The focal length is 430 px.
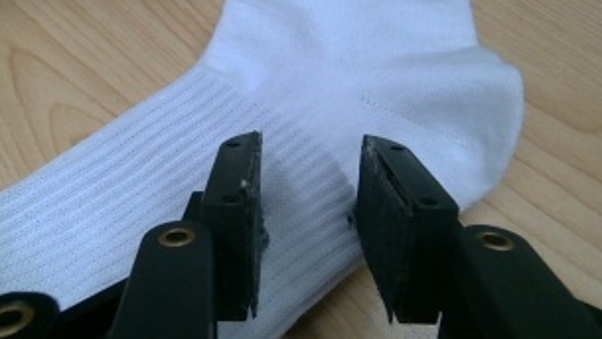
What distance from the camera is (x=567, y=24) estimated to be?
16.3cm

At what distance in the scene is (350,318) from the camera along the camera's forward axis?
10.2 centimetres

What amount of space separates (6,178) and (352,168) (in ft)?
0.305

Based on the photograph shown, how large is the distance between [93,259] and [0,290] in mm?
19

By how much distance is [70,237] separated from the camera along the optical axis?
9.1 centimetres

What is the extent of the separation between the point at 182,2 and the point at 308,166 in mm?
90

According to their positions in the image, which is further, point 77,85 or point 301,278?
point 77,85

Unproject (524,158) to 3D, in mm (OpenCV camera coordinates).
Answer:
(62, -3, 124)

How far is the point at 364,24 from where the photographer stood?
14.4 cm

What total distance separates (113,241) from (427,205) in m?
0.066

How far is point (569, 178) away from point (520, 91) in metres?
0.032

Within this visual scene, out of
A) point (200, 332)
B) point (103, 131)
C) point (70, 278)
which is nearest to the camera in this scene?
point (200, 332)

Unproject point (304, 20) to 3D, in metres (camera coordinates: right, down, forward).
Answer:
(0.001, -0.050, 0.143)

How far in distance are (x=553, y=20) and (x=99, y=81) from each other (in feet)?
0.535

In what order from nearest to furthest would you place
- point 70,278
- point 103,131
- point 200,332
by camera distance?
1. point 200,332
2. point 70,278
3. point 103,131

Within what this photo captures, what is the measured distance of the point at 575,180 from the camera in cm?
12.7

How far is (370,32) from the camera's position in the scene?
14.1 cm

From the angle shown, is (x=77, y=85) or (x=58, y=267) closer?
(x=58, y=267)

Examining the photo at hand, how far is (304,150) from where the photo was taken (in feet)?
0.355

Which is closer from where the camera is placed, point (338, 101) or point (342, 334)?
point (342, 334)

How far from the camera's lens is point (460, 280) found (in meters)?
0.066

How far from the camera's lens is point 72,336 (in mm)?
60

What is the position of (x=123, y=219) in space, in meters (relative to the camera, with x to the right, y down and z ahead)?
(-0.040, 0.011, 0.095)
